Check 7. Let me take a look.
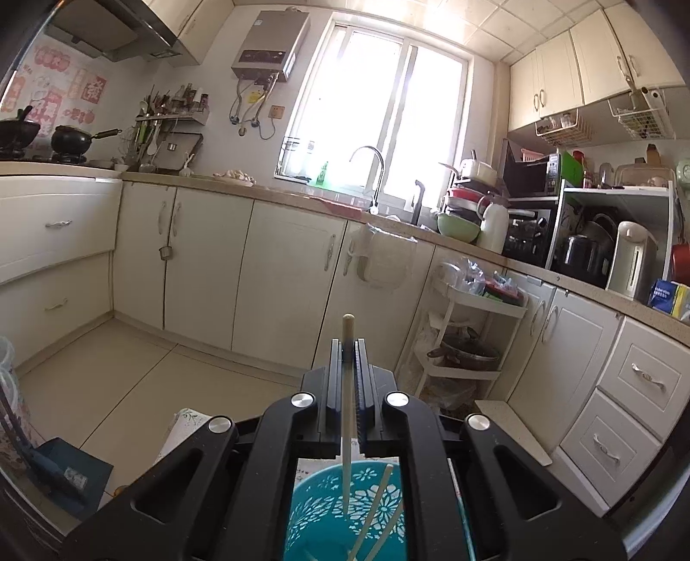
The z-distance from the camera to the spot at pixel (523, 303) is 84.9 cm.
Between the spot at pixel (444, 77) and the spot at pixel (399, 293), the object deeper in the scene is the spot at pixel (444, 77).
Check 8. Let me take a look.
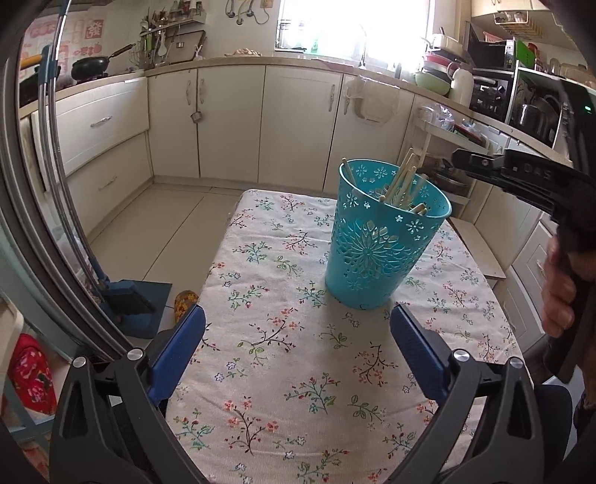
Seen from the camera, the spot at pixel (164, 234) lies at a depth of 96.7 cm.
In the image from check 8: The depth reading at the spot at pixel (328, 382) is 20.2 cm.
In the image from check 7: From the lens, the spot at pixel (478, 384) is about 99.6 cm away.
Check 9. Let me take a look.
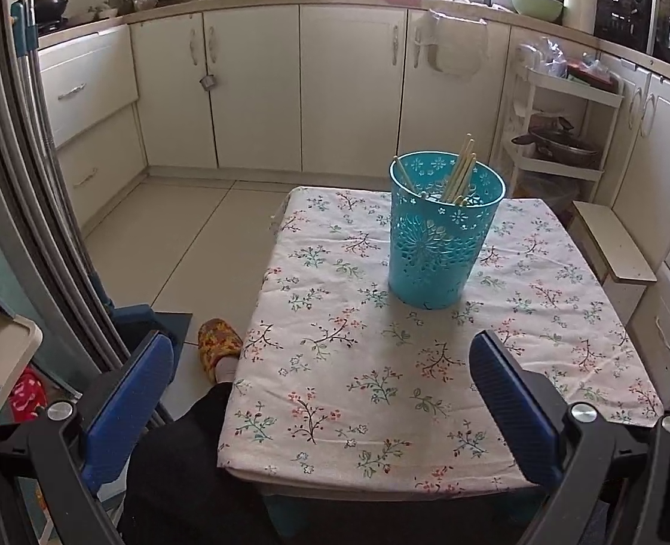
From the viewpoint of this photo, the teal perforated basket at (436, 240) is 36.7 cm away.
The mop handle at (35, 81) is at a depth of 35.2 cm.
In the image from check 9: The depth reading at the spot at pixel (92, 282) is 60.5 cm.
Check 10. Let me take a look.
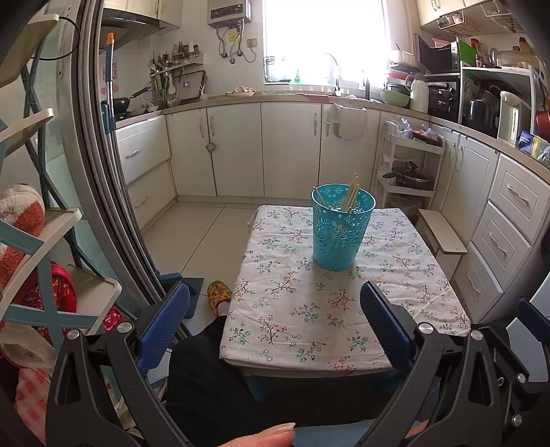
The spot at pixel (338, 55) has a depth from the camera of 130.5 cm.
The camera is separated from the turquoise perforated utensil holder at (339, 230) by 38.0 cm.
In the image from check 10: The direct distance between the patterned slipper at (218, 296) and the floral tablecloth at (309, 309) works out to 54.0 cm.
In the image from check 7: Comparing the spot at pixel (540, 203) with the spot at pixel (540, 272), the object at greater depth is the spot at pixel (540, 203).
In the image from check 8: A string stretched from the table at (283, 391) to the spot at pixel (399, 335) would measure 15.1 cm.
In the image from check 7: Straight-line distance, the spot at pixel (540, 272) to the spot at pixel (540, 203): 47.0 cm.
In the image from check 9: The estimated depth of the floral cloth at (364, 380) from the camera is 36.6 cm.
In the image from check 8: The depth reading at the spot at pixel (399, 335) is 9.7 cm.
